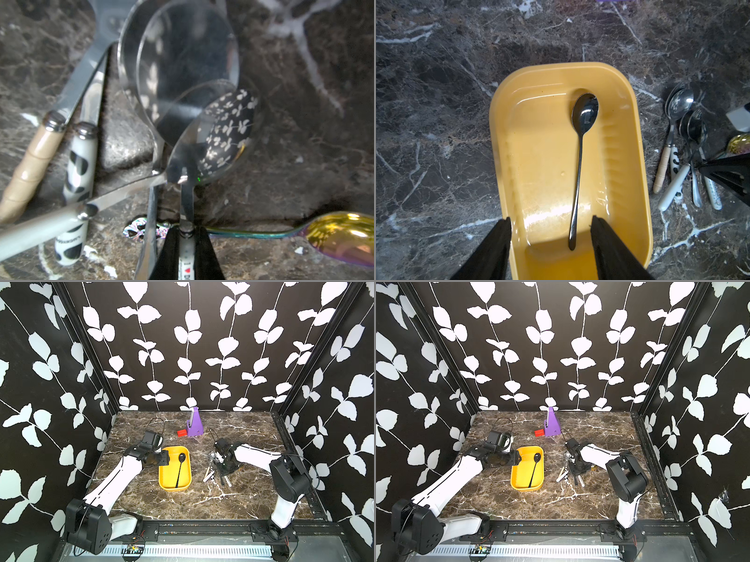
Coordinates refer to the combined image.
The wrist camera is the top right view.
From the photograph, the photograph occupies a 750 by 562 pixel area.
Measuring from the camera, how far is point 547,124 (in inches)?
8.70

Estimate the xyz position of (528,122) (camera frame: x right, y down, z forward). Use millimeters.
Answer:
(-49, -23, 213)

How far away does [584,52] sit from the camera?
0.787ft

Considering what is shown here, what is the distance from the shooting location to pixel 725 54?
33.3cm

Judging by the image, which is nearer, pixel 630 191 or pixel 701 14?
pixel 630 191

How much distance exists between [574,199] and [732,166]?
0.774ft

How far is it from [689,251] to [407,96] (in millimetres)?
498

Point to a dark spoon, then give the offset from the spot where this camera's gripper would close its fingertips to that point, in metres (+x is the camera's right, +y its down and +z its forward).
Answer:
(579, 164), offset (0.032, -0.015, 0.137)

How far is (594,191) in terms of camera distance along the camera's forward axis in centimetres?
24.6

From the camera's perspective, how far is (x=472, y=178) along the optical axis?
0.195 metres

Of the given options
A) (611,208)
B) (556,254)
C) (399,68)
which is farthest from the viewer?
(611,208)

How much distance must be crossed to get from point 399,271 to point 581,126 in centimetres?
27.8

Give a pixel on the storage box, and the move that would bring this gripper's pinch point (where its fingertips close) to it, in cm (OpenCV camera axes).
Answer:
(541,150), offset (-2.2, -3.5, 12.3)

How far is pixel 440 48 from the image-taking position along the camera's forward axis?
18.0 centimetres

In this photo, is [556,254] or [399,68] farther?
[556,254]

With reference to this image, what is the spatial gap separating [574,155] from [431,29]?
23.9 cm

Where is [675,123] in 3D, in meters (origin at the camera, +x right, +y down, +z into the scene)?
(0.197, -0.028, 0.296)

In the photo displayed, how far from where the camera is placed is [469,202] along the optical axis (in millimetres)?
195

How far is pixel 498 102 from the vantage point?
0.148m
